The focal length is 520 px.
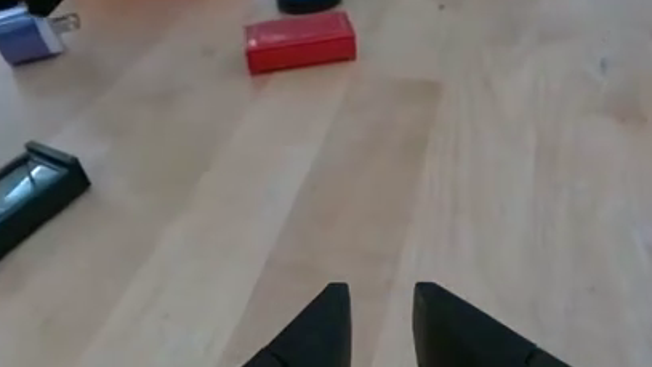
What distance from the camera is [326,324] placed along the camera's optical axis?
0.269ft

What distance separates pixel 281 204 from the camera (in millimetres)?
213

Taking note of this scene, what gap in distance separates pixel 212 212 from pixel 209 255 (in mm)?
24

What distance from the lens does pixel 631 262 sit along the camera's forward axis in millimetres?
175

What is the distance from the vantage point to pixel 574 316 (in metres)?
0.160

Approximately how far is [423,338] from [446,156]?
142 millimetres

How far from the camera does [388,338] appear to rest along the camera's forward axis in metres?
0.160

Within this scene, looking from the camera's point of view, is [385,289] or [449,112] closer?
[385,289]

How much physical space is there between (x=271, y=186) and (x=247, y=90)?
0.275ft

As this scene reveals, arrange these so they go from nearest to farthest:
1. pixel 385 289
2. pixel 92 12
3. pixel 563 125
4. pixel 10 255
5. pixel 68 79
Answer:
pixel 385 289
pixel 10 255
pixel 563 125
pixel 68 79
pixel 92 12

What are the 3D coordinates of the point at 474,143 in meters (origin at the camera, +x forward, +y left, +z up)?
(0.231, -0.066, 0.018)

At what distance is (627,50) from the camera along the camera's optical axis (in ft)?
0.917

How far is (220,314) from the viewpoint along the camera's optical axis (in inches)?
6.82

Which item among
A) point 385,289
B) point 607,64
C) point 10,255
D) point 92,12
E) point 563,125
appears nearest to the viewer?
point 385,289

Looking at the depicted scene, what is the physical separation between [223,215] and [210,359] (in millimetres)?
66

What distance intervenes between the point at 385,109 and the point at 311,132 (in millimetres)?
39

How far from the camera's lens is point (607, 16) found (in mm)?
310

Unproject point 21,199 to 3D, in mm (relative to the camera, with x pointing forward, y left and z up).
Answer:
(211, 124, -7)

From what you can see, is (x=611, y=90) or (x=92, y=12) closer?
(x=611, y=90)

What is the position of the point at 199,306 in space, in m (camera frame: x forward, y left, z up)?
(0.177, 0.044, -0.043)

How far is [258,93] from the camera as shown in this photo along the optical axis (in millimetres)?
281

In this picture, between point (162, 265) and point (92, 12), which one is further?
point (92, 12)

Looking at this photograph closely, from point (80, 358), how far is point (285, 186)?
0.100m
